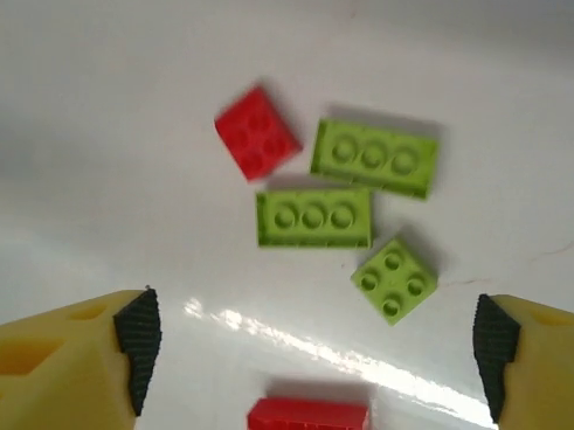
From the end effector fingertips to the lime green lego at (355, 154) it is 6.1 in.
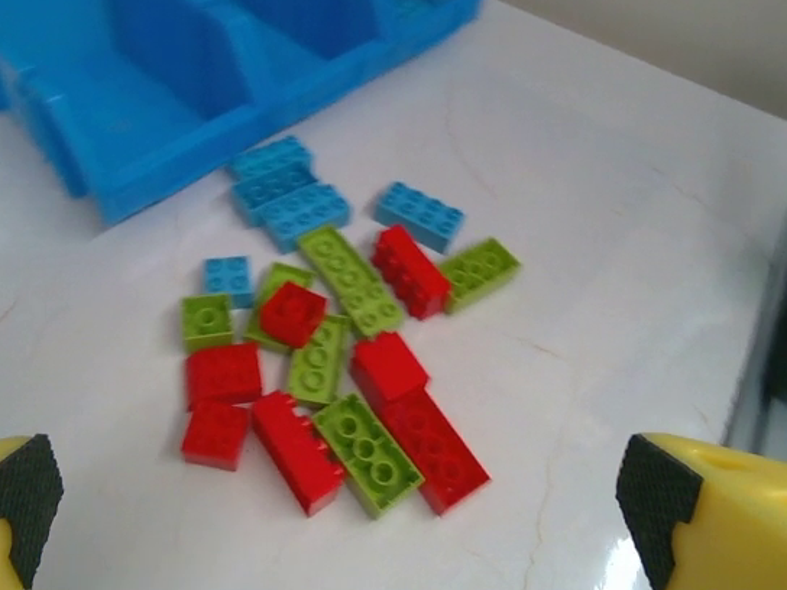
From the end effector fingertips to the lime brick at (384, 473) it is 9.6 in.
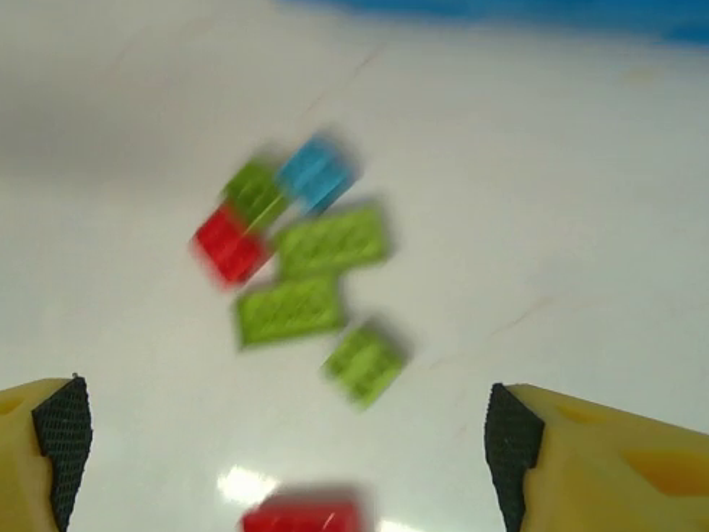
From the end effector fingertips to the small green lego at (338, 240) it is 9.0 in.
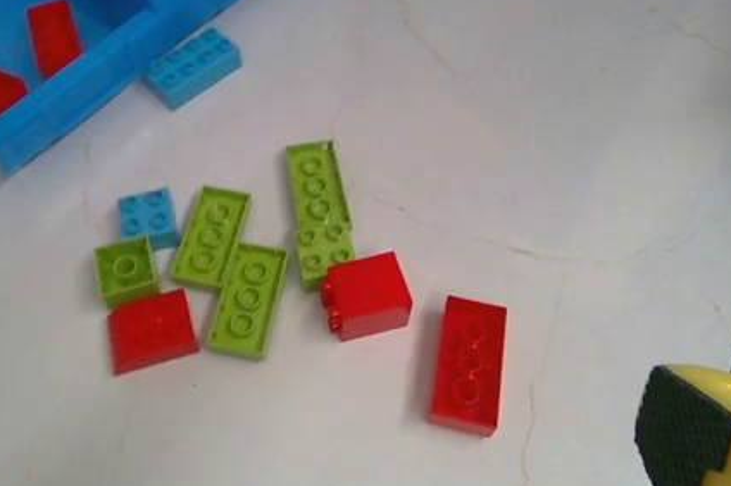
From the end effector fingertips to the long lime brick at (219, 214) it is 12.8 in.
